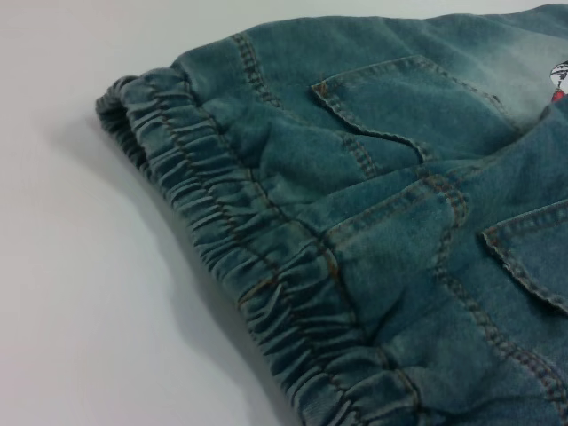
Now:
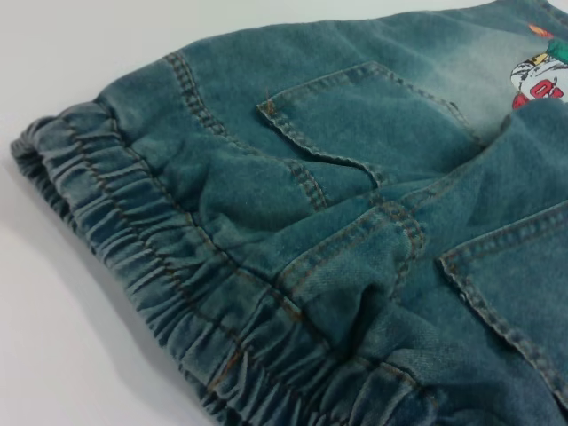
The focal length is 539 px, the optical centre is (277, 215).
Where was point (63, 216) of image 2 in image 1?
[139, 166]
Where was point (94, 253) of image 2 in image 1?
[164, 198]
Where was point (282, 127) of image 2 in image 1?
[334, 106]
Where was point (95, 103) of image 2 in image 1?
[171, 68]
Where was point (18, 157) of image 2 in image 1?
[101, 113]
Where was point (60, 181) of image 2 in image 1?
[140, 132]
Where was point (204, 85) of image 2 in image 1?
[265, 65]
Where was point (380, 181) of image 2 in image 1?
[425, 155]
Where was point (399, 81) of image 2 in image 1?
[444, 73]
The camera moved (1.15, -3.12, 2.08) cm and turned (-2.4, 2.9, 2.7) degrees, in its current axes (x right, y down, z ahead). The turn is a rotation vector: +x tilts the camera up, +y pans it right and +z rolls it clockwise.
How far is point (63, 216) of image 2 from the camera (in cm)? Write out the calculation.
In image 1: (139, 166)
Lens distortion: small
Corrected for the turn = (139, 166) rotated by (2.4, -2.9, -2.7) degrees = (106, 150)
Shift in y = 150 - 216 = -66 px
Pixels from centre = 150 - 215 = -65 px
Depth = (focal length * move down - pixels from centre * move ahead) / shift = (539 * (-3.12) - (-65) * 2.08) / (-66) = (-1681.68 - (-135.2)) / (-66) = -1546.48 / (-66) = 23.4 cm
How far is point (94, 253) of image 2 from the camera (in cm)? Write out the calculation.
In image 1: (164, 198)
Lens distortion: small
Corrected for the turn = (164, 198) rotated by (2.4, -2.9, -2.7) degrees = (134, 181)
Shift in y = 181 - 253 = -72 px
Pixels from centre = 181 - 215 = -34 px
Depth = (focal length * move down - pixels from centre * move ahead) / shift = (539 * (-3.12) - (-34) * 2.08) / (-72) = (-1681.68 - (-70.72)) / (-72) = -1610.96 / (-72) = 22.4 cm
